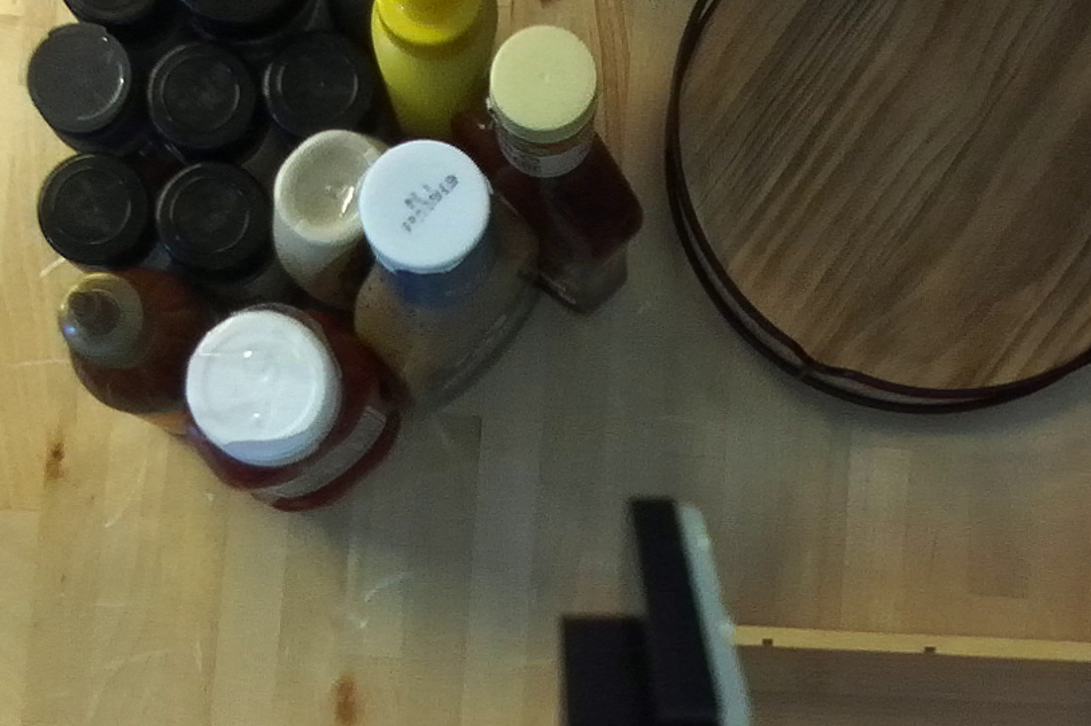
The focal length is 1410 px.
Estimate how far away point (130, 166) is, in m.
0.55
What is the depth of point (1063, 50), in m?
0.63
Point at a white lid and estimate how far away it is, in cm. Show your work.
Pixel: (260, 374)
Edge pixels: (208, 332), (320, 444)
Size in pixels = √((320 − 208)² + (444 − 332)²) = 158 px
Physical size ≈ 5.5 cm
Depth = focal length × physical size ÷ size in pixels = 1410 × 5.5 ÷ 158 = 49.1 cm
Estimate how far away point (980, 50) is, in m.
0.63
